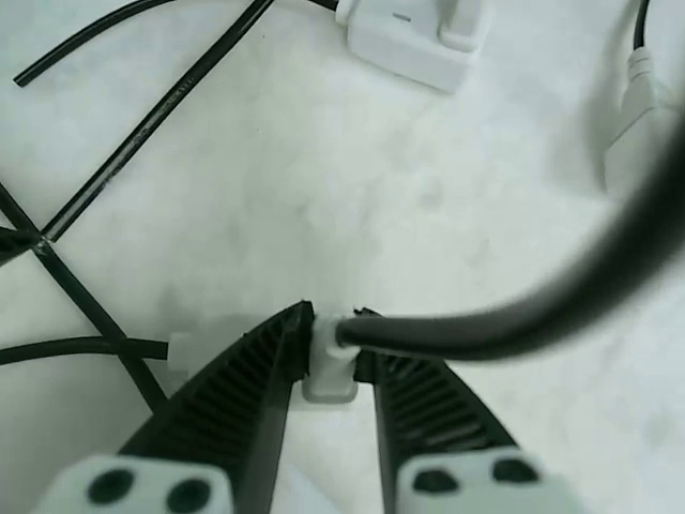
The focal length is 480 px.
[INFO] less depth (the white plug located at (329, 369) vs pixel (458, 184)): The white plug located at (329, 369)
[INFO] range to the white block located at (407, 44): 16.8 centimetres
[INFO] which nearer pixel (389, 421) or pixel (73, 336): Pixel (389, 421)
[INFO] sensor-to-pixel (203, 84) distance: 17.2 centimetres
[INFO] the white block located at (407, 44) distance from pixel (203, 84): 7.2 centimetres
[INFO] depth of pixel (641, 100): 16.0 centimetres
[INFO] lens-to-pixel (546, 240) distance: 16.7 centimetres
